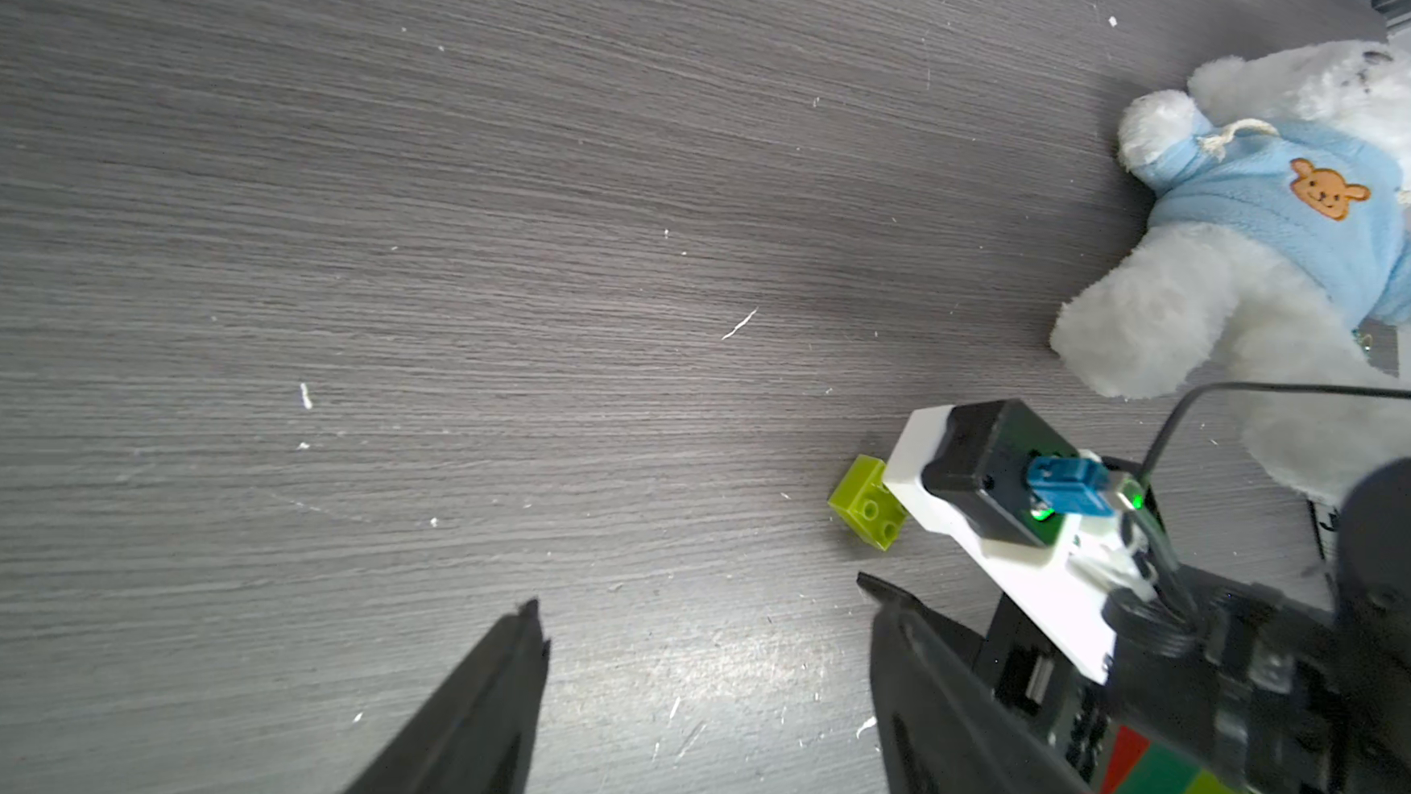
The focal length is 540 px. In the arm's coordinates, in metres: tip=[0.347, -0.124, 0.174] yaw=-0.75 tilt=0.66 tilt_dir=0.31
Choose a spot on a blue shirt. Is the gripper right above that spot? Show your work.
Blue shirt: at (1266, 228)
Spot straight below the gripper: (573, 495)
Offset right in the image ≈ 0.373 m
Offset up in the image ≈ 0.130 m
Image right, in the arm's axes = (cos(yaw), sin(yaw)) = (cos(-0.75), sin(-0.75)) = (0.732, -0.682)
Image up, in the arm's axes = (-sin(yaw), cos(yaw)) = (0.682, 0.732)
Move = offset right × image right + offset up × image up = 0.373 × (0.732, -0.682) + 0.130 × (0.682, 0.732) = (0.362, -0.159) m
Goal = tip + move = (0.347, -0.124) + (0.362, -0.159) = (0.709, -0.283) m
Length of the move = √(0.362² + (-0.159)²) = 0.395 m
Lined up (within 0.02 m)? 0.395 ≥ 0.02, so no
